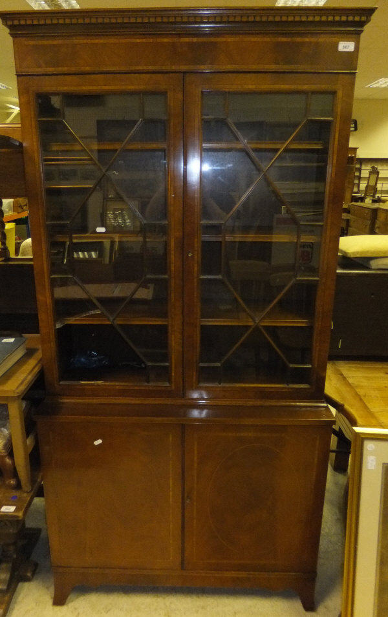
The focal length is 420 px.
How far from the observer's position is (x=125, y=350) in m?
1.68

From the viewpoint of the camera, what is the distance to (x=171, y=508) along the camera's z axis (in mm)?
1614

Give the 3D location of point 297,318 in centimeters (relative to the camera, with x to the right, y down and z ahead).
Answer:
(37, 3, 149)

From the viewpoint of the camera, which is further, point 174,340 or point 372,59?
point 372,59

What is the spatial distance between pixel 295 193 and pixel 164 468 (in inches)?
43.1

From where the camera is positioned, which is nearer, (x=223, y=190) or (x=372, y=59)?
(x=223, y=190)

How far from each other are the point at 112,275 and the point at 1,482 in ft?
2.91

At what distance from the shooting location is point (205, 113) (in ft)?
4.30

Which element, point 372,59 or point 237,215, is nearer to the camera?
point 237,215

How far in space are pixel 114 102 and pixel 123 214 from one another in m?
0.35

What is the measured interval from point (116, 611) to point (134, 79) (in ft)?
6.39

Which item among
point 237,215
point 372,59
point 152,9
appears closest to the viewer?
point 152,9

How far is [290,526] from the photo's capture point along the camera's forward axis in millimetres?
1600

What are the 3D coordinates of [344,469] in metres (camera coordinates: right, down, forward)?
(0.86, 0.92, 2.39)

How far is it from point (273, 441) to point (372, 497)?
0.37 m

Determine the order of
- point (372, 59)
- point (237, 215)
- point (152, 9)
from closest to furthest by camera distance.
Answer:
point (152, 9) < point (237, 215) < point (372, 59)

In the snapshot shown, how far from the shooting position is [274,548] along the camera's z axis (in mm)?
1627

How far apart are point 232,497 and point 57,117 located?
4.83 feet

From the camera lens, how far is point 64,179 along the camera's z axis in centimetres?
141

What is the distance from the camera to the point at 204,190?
138cm

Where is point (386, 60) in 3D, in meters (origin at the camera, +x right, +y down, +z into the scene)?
(2.38, -3.07, 5.19)

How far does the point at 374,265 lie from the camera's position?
1.78 m

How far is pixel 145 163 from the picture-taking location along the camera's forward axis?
1.40 metres
